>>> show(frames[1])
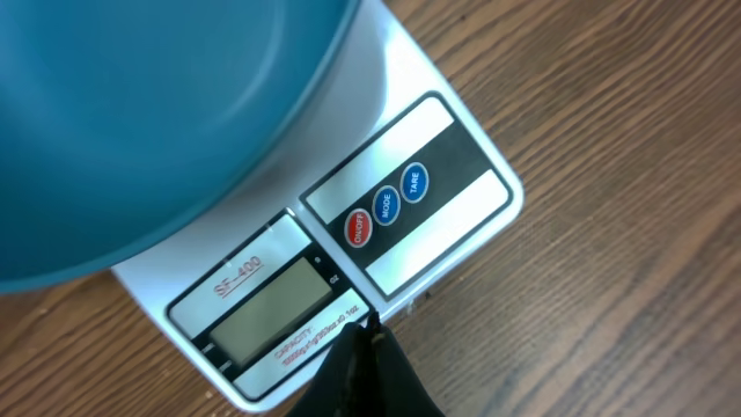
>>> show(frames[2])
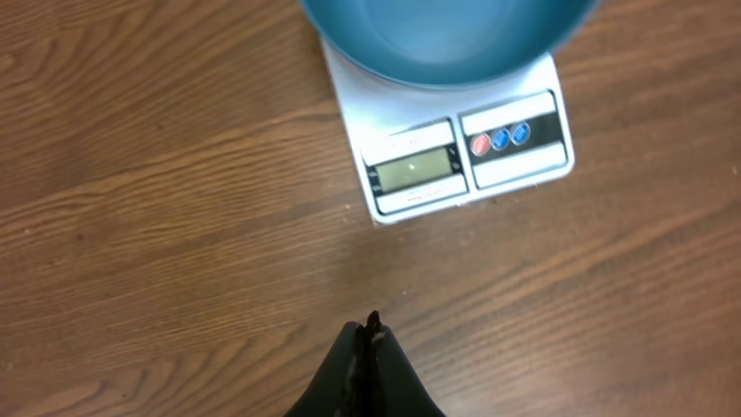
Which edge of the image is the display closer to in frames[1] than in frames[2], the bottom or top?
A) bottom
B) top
A
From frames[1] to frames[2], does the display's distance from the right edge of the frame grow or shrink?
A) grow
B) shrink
B
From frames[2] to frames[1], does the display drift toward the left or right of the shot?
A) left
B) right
A
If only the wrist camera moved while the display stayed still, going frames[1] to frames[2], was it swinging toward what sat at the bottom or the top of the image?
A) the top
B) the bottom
B
